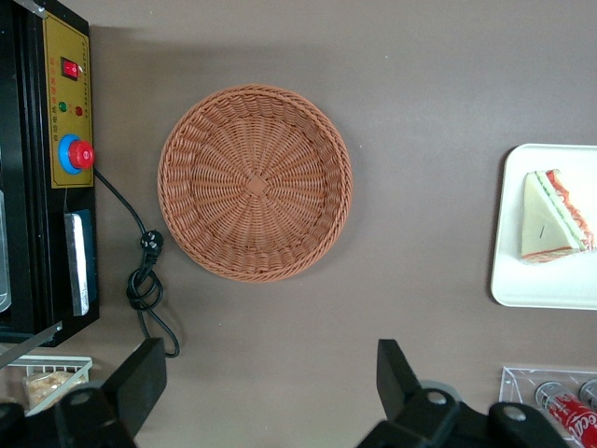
Prompt: i need the depth for point x=36, y=136
(1) 13.0 cm (2) 46.6 cm (3) 24.6 cm
Response: 2

Prompt: From where this photo was taken, how far away is point x=418, y=306?
(1) 31.3 cm (2) 61.2 cm (3) 119.6 cm (4) 233.9 cm
Response: 2

Prompt: Please report the distance between the lens and point x=510, y=219.
(1) 58.2 cm (2) 242.9 cm (3) 118.9 cm (4) 28.5 cm
Response: 1

